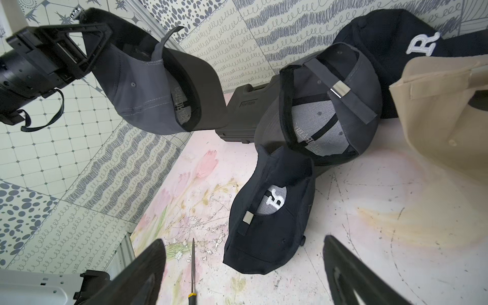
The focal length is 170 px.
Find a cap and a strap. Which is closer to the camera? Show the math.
Cap: at (272, 204), depth: about 35.5 cm
Strap: at (339, 88), depth: about 24.7 cm
Compare the depths: 24.7 < 35.5
Closer: strap
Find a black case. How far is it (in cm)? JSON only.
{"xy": [251, 100], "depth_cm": 50.7}
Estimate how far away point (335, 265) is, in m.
0.08
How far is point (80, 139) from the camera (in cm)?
59.6
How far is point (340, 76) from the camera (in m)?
0.26
